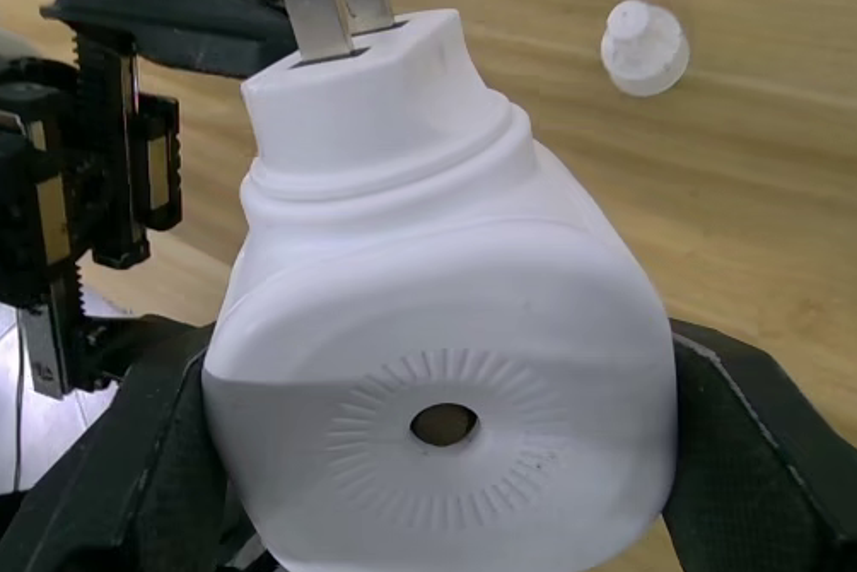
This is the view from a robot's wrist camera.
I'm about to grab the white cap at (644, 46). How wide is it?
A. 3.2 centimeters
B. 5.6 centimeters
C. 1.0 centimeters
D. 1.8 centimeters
A
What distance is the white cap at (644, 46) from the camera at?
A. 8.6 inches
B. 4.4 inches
A
